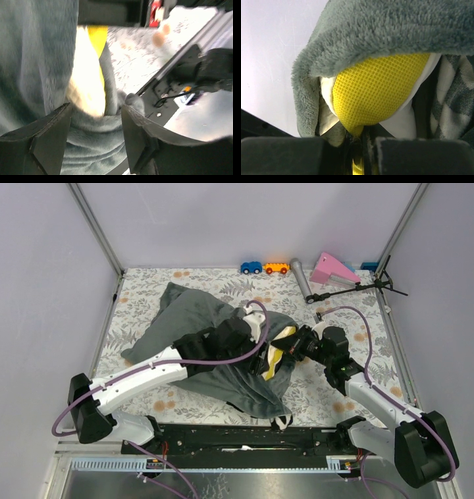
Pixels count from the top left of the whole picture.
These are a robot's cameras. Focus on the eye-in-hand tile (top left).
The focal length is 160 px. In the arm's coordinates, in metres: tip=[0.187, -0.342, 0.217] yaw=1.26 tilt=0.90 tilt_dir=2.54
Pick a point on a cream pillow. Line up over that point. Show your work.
Cream pillow: pixel (87, 84)
Going straight down, the gripper lands at: (90, 105)
Gap right in the image ≈ -0.005 m
Gap up in the image ≈ 0.022 m
Image right, in the arm's axes = (cos(yaw), sin(yaw)) = (cos(1.26), sin(1.26)) = (0.306, 0.952)
Image up, in the arm's axes = (-sin(yaw), cos(yaw)) = (-0.952, 0.306)
Move = gap right × image right + gap up × image up = -0.005 × (0.306, 0.952) + 0.022 × (-0.952, 0.306) = (-0.022, 0.002) m
Goal = tip + move = (0.187, -0.342) + (-0.022, 0.002) = (0.165, -0.340) m
Distance to move = √((-0.022)² + 0.002²) = 0.022 m
Lined up already (within 0.02 m)? 0.022 ≥ 0.02, so no
